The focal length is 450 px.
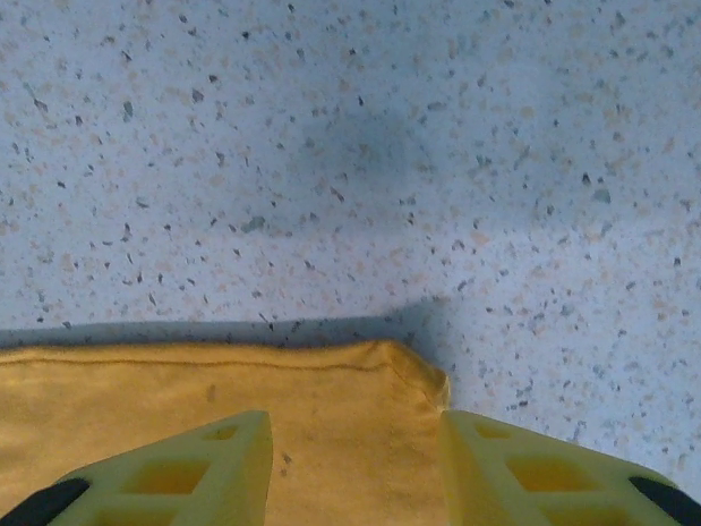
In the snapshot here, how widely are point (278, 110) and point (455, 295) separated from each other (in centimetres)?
7.4

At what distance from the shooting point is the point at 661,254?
0.131 meters

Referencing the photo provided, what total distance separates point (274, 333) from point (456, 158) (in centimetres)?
7.6

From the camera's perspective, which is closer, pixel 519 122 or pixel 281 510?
pixel 519 122

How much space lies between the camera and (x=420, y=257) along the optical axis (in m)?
0.132

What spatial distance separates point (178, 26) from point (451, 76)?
2.93 inches

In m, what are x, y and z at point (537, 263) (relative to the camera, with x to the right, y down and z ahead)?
(0.056, 0.000, 0.132)

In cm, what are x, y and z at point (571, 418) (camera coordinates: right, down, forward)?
(7.3, 5.1, 14.4)

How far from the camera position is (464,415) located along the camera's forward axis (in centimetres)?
8.6

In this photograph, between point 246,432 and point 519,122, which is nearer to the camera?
point 246,432

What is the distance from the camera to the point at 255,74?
12.1 cm

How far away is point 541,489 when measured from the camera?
0.235 feet

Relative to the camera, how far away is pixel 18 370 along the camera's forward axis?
141 mm

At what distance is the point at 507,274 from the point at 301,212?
6.4 centimetres

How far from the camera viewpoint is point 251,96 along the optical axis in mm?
122

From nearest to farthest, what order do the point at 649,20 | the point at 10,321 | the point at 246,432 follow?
the point at 246,432 < the point at 649,20 < the point at 10,321

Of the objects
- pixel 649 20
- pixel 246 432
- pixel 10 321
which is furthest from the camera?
pixel 10 321

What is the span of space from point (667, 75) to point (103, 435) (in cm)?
20.2

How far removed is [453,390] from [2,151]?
6.00 inches

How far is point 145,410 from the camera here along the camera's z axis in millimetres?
142

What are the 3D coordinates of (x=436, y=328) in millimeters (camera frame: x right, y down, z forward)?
(27, 20, 137)

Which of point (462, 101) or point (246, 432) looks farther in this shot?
point (462, 101)

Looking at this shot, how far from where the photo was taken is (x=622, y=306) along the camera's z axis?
0.135 meters
